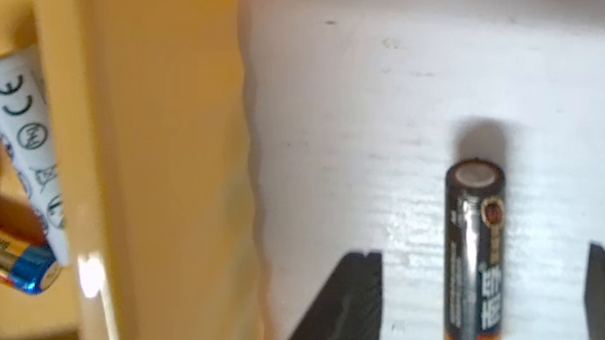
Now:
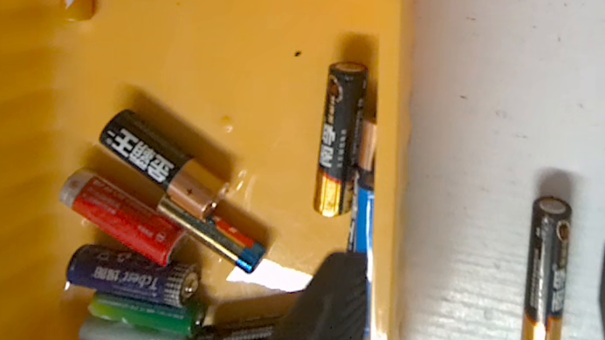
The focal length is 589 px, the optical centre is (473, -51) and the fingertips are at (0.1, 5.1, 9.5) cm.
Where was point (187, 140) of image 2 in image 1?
out of view
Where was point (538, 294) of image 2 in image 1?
[461, 306]
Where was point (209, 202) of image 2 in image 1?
out of view
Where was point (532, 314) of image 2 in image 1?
[455, 334]
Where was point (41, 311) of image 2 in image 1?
out of view
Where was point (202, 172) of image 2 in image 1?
out of view
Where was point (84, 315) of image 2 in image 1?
out of view
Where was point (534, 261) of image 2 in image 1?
[453, 260]
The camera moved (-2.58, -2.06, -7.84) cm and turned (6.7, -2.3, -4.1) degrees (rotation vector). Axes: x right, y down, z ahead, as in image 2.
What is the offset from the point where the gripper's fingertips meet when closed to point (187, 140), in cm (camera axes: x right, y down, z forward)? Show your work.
Same point in image 1: out of view, so can't triangulate
Estimated depth ≈ 22.4 cm
Right of the camera ≈ -10.9 cm
Down from the camera ≈ 6.8 cm
Offset = (right, down, depth) - fingertips = (-10.9, 6.8, 22.4) - (0.1, 5.1, 9.5) = (-11.0, 1.7, 12.9) cm
Would the fingertips close on that exact spot? no
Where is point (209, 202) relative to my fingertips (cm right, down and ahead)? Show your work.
Same point in image 1: out of view, so can't triangulate
Estimated depth ≈ 21.1 cm
Right of the camera ≈ -9.5 cm
Down from the camera ≈ 8.5 cm
Offset = (right, down, depth) - fingertips = (-9.5, 8.5, 21.1) - (0.1, 5.1, 9.5) = (-9.6, 3.4, 11.6) cm
Would the fingertips close on that exact spot? no
